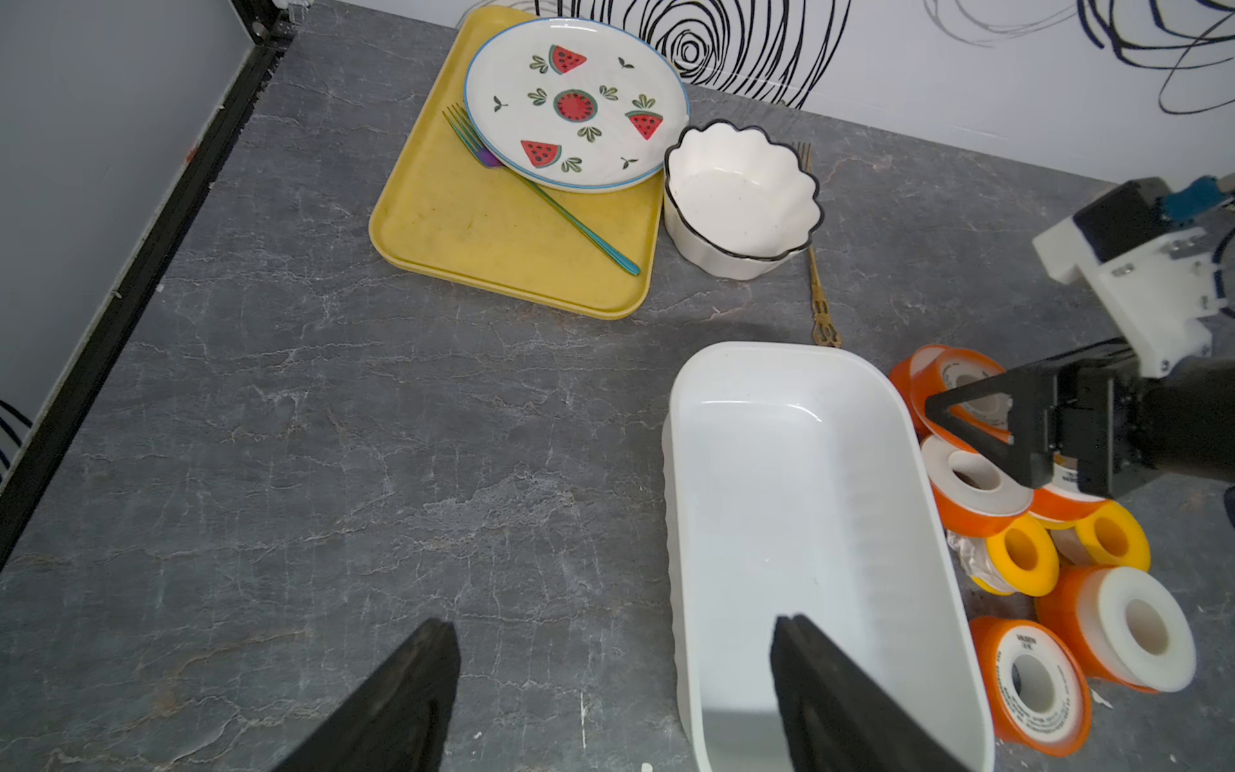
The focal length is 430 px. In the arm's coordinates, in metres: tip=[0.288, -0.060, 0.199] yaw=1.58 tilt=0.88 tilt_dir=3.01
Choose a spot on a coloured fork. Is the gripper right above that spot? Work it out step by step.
Coloured fork: at (540, 195)
Going straight down, the gripper lands at: (561, 602)
Offset right in the picture: about -0.031 m
Offset up in the picture: about 0.303 m
Picture right, in the arm's axes = (cos(yaw), sin(yaw)) = (cos(1.58), sin(1.58)) = (-0.009, 1.000)
Picture up, in the arm's axes = (-sin(yaw), cos(yaw)) = (-1.000, -0.009)
Move = offset right * picture right + offset up * picture up = -0.031 * (-0.009, 1.000) + 0.303 * (-1.000, -0.009) = (-0.303, -0.034) m
Target = tip + move = (0.288, -0.060) + (-0.303, -0.034) = (-0.015, -0.094) m
Distance to move = sqrt((-0.303)^2 + (-0.034)^2) = 0.305 m
Lined up (within 0.02 m)? 0.305 >= 0.02, so no
